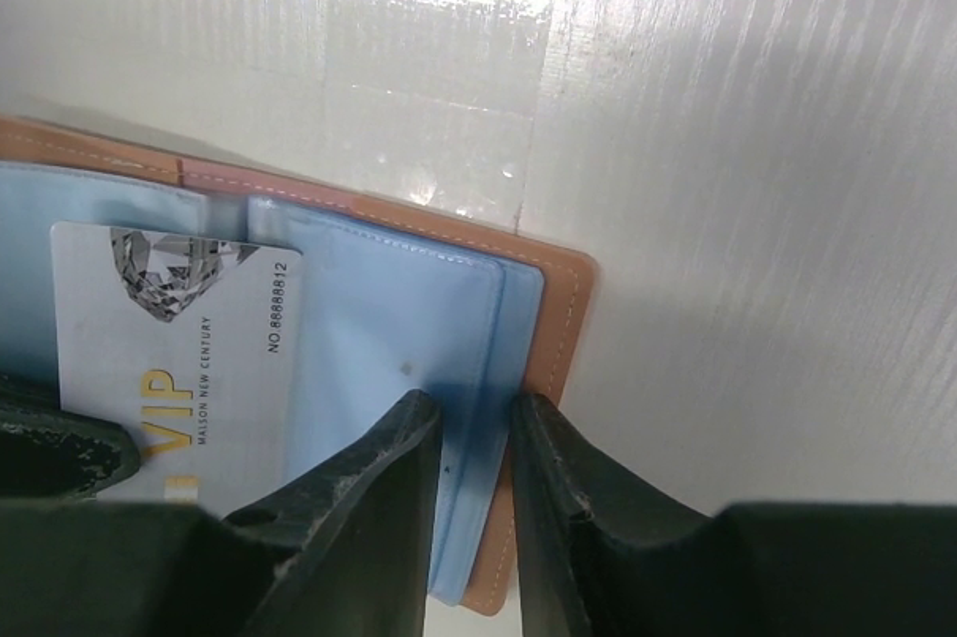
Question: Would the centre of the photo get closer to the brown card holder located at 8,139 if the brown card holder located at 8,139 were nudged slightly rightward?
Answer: yes

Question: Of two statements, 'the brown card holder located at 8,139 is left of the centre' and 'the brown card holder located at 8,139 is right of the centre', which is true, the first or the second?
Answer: the first

